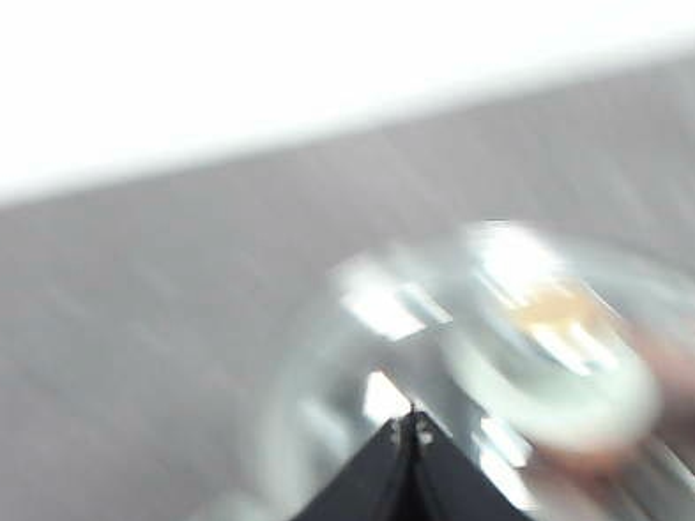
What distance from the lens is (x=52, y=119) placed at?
757mm

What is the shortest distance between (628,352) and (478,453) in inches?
4.14

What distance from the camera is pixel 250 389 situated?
1.774ft

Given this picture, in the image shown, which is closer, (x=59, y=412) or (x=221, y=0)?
(x=59, y=412)

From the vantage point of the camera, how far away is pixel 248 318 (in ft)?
1.984

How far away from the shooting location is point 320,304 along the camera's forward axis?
0.612m

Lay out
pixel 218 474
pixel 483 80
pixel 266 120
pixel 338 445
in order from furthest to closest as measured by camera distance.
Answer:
pixel 483 80
pixel 266 120
pixel 218 474
pixel 338 445

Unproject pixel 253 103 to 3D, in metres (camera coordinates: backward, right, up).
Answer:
(-0.815, -0.093, 0.157)

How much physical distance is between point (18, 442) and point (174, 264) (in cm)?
19.9

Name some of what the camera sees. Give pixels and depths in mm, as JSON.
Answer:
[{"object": "blurred lid", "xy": [557, 364], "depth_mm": 275}]

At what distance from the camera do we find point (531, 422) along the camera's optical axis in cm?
28.3

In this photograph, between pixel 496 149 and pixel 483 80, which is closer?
pixel 496 149

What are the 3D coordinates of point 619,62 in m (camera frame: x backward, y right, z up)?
(-0.934, 0.322, 0.234)

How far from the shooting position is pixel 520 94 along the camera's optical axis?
88.5 centimetres

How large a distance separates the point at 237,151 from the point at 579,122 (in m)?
0.352

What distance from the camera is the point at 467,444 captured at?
1.246ft

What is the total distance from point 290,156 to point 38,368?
331 millimetres

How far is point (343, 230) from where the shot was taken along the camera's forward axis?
2.273 feet
